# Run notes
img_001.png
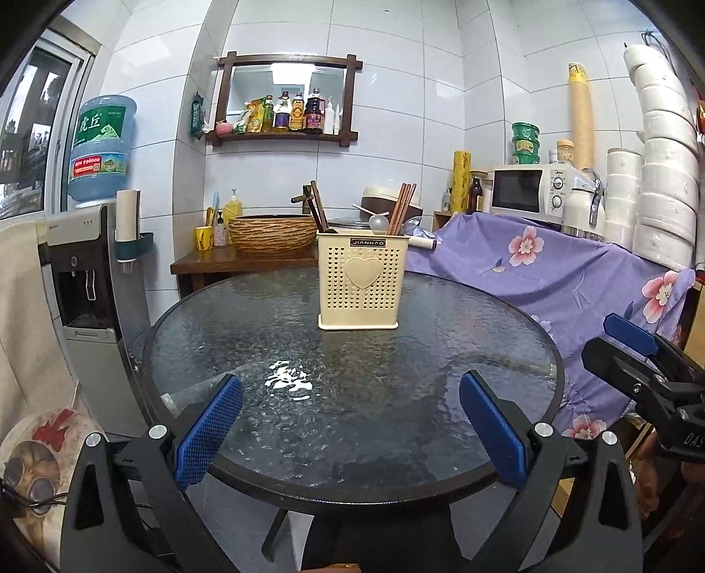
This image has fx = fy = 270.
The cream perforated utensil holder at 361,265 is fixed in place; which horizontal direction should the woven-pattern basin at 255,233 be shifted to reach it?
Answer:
right
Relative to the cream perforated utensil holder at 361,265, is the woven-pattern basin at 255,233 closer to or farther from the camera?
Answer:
farther
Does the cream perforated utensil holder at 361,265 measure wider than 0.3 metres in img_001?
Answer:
Nope.
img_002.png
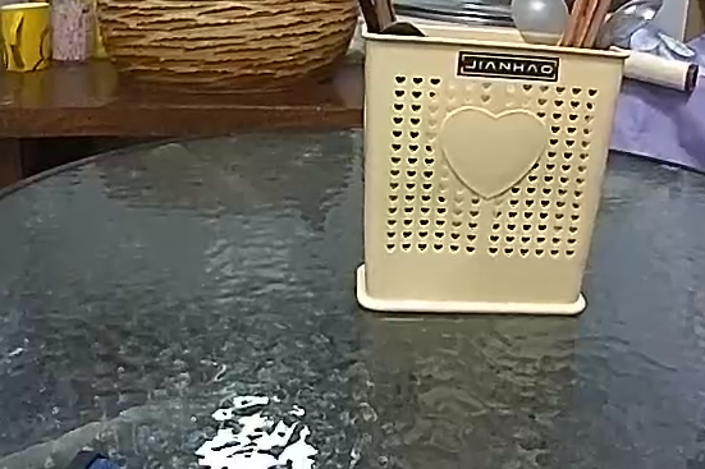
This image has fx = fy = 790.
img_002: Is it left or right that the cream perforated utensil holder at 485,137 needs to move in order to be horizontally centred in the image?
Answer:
left
